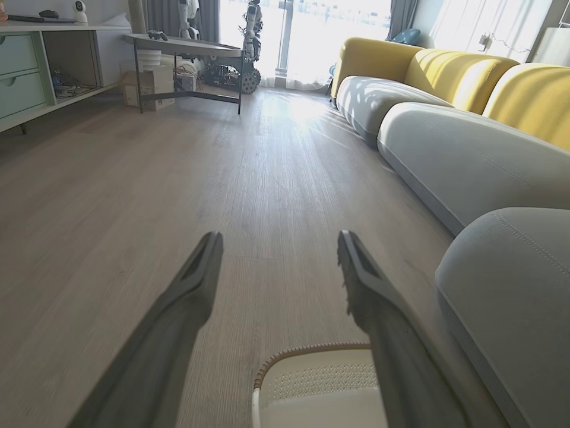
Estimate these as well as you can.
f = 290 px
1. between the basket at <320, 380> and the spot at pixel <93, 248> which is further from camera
The spot at pixel <93, 248>
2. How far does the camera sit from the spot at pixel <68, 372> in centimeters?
55.6cm
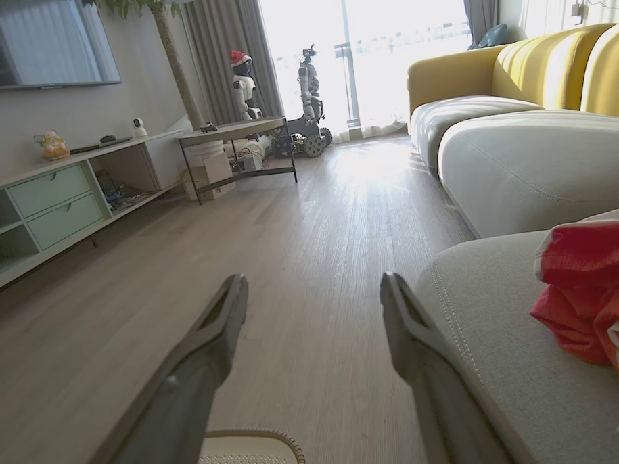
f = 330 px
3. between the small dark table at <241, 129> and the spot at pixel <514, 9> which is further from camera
The spot at pixel <514, 9>
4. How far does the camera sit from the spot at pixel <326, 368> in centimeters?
80.0cm
